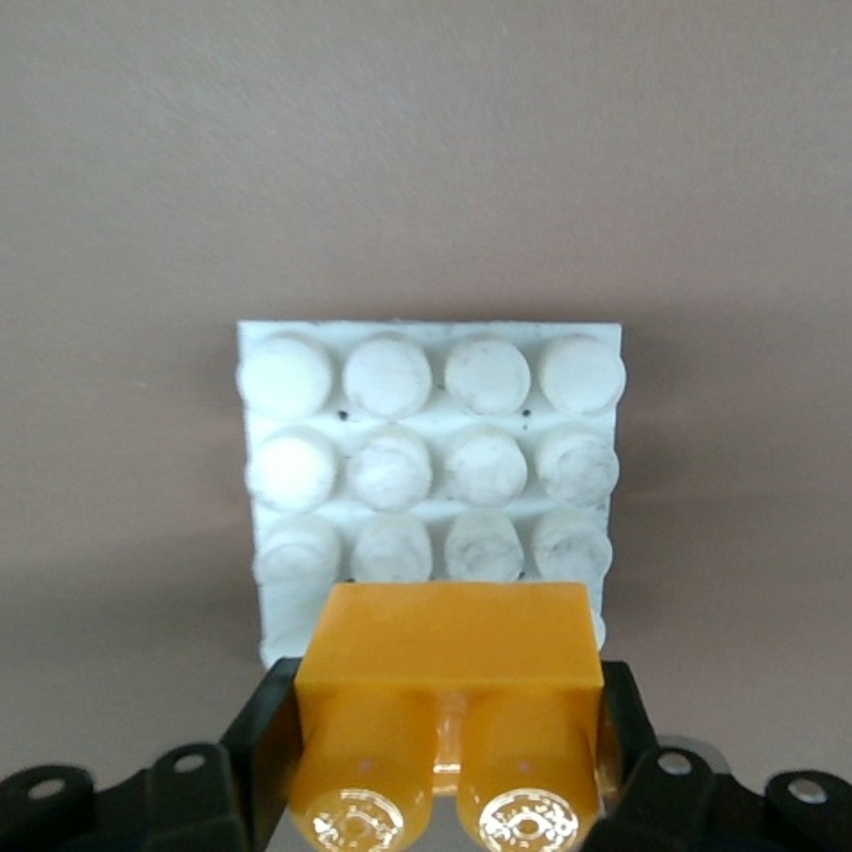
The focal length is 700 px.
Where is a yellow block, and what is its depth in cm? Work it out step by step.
Pixel: (460, 690)
Endpoints: (301, 717), (596, 717)
Apparent size = 596 - 301 = 295 px
Actual size ≈ 5.9 cm
Distance from the camera = focal length · actual size / apparent size = 700 · 5.9 / 295 = 14.0 cm
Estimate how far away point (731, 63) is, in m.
0.231
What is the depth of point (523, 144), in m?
0.230
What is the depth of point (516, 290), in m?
0.244
